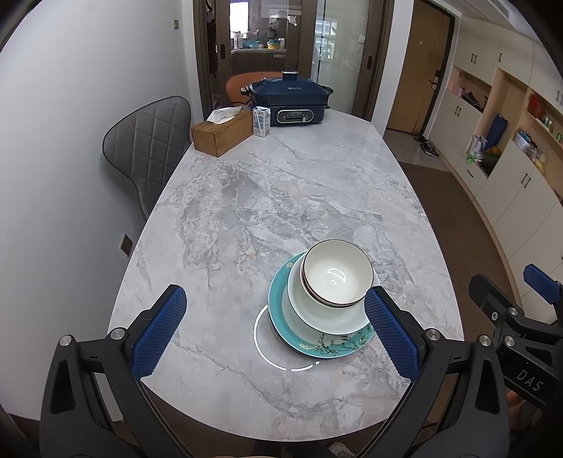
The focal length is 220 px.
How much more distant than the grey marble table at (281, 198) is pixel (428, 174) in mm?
1473
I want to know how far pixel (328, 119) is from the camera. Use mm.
915
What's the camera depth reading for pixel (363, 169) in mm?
670
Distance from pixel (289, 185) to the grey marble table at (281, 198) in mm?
56
